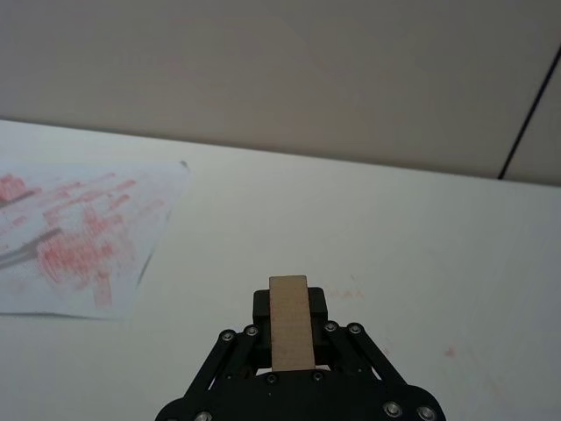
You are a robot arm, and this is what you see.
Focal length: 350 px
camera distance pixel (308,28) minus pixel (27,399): 7cm.
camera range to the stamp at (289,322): 15cm.
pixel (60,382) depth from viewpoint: 25cm.
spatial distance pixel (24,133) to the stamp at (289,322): 52cm.
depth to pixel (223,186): 39cm.
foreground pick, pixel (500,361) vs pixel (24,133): Pixel (500,361).
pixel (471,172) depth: 36cm.
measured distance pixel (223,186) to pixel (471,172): 27cm.
